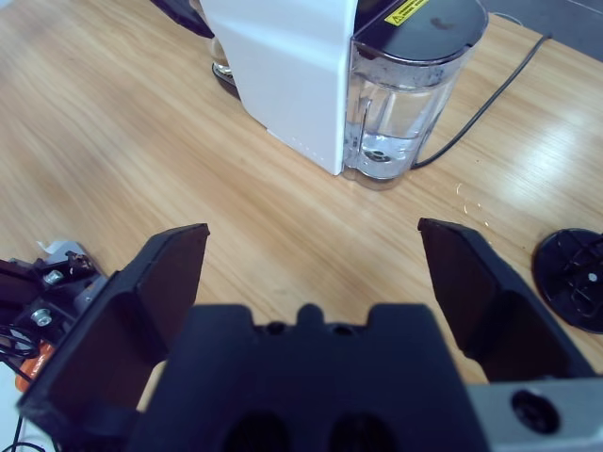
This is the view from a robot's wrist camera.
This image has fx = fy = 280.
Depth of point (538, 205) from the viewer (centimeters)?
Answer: 32.1 centimeters
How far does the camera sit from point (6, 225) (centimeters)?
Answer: 35.7 centimeters
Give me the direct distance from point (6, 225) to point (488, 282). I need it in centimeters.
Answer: 53.2 centimeters
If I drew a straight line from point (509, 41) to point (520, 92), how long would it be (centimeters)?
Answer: 11.4 centimeters
